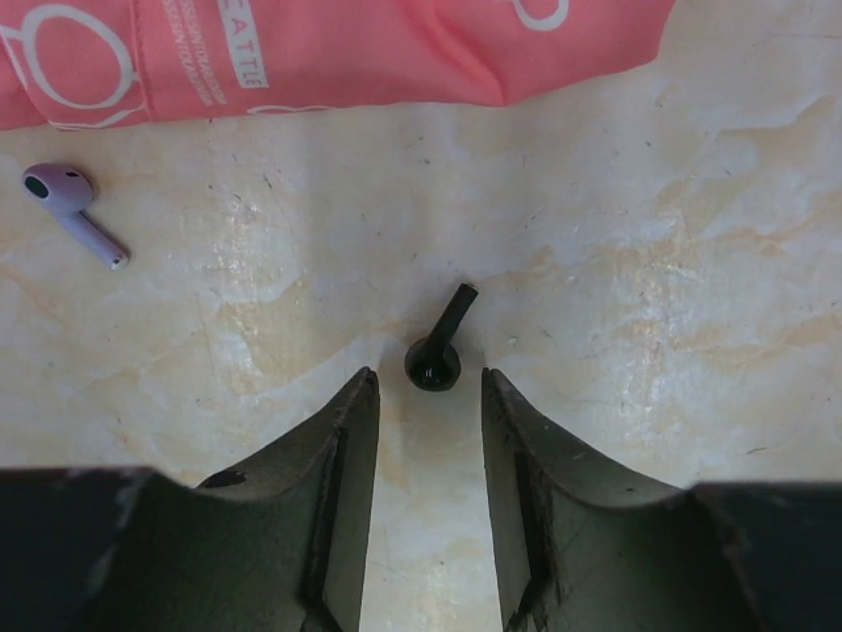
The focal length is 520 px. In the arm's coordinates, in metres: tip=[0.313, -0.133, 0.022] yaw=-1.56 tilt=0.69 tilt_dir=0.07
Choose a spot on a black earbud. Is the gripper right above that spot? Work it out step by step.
Black earbud: pixel (430, 362)
Going straight down, the gripper lands at: (430, 382)
Error right in the picture ≈ 0.000 m
Error up in the picture ≈ 0.007 m
Picture right, in the arm's axes = (cos(yaw), sin(yaw)) = (cos(-1.56), sin(-1.56)) = (0.011, -1.000)
Picture up, in the arm's axes = (-sin(yaw), cos(yaw)) = (1.000, 0.011)
Move = error right * picture right + error up * picture up = 0.000 * (0.011, -1.000) + 0.007 * (1.000, 0.011) = (0.007, 0.000) m
Goal = tip + move = (0.313, -0.133) + (0.007, 0.000) = (0.320, -0.133) m
Distance to move = sqrt(0.007^2 + 0.000^2) = 0.007 m
Lined up (within 0.02 m)? 0.007 < 0.02, so yes
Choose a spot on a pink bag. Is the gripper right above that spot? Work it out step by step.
Pink bag: pixel (86, 65)
Going straight down, the gripper lands at: (430, 382)
Error right in the picture ≈ -0.060 m
Error up in the picture ≈ 0.075 m
Picture right, in the arm's axes = (cos(yaw), sin(yaw)) = (cos(-1.56), sin(-1.56)) = (0.011, -1.000)
Picture up, in the arm's axes = (-sin(yaw), cos(yaw)) = (1.000, 0.011)
Move = error right * picture right + error up * picture up = -0.060 * (0.011, -1.000) + 0.075 * (1.000, 0.011) = (0.074, 0.061) m
Goal = tip + move = (0.313, -0.133) + (0.074, 0.061) = (0.387, -0.072) m
Distance to move = sqrt(0.074^2 + 0.061^2) = 0.096 m
Lined up (within 0.02 m)? 0.096 >= 0.02, so no
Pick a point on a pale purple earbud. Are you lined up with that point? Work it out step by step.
Pale purple earbud: pixel (59, 187)
Going straight down, the gripper lands at: (430, 382)
Error right in the picture ≈ -0.098 m
Error up in the picture ≈ 0.056 m
Picture right, in the arm's axes = (cos(yaw), sin(yaw)) = (cos(-1.56), sin(-1.56)) = (0.011, -1.000)
Picture up, in the arm's axes = (-sin(yaw), cos(yaw)) = (1.000, 0.011)
Move = error right * picture right + error up * picture up = -0.098 * (0.011, -1.000) + 0.056 * (1.000, 0.011) = (0.055, 0.099) m
Goal = tip + move = (0.313, -0.133) + (0.055, 0.099) = (0.368, -0.034) m
Distance to move = sqrt(0.055^2 + 0.099^2) = 0.113 m
Lined up (within 0.02 m)? 0.113 >= 0.02, so no
